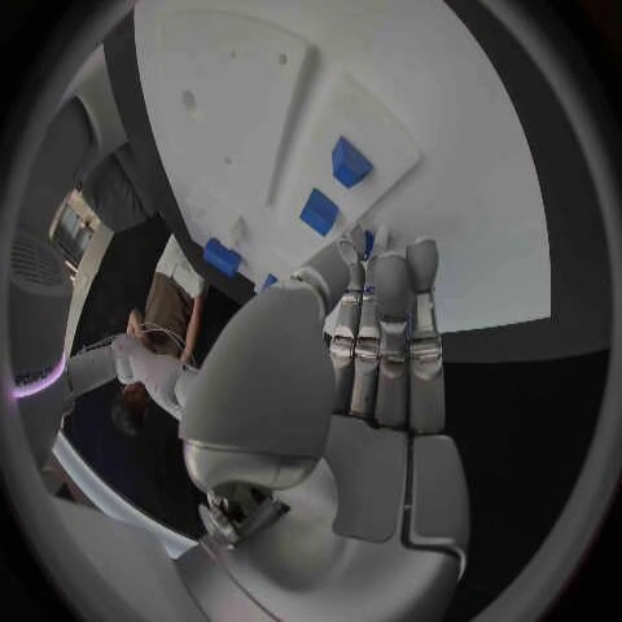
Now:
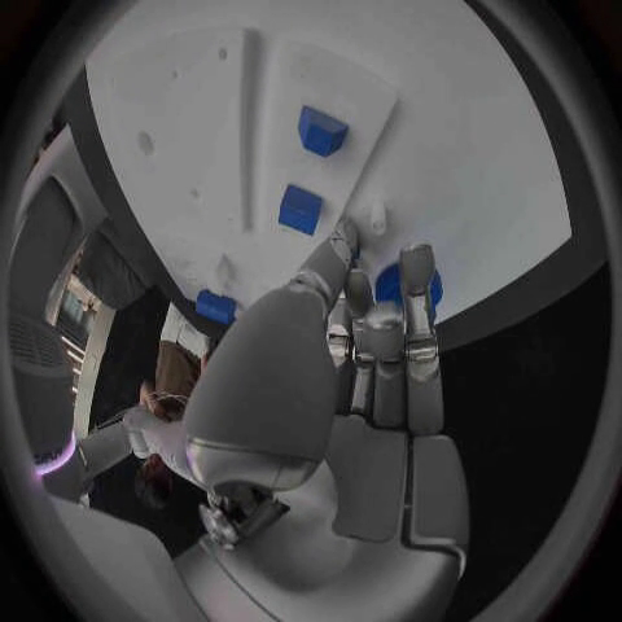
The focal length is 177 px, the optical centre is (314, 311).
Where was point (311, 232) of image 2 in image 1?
[324, 234]
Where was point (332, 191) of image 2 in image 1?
[349, 206]
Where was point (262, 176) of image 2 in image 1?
[292, 170]
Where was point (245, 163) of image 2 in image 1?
[280, 155]
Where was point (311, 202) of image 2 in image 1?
[329, 212]
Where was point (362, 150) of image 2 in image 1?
[380, 187]
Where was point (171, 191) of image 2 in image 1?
[204, 150]
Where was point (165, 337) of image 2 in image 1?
[160, 269]
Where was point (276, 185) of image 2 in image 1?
[303, 184]
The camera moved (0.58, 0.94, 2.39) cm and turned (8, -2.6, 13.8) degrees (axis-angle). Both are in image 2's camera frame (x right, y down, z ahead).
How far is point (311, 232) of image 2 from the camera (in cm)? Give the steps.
In image 1: (324, 234)
Lens distortion: too large to triangulate
Depth by eye: about 9.6 cm
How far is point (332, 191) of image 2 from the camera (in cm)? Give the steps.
In image 1: (349, 206)
Lens distortion: too large to triangulate
Depth by eye: about 9.1 cm
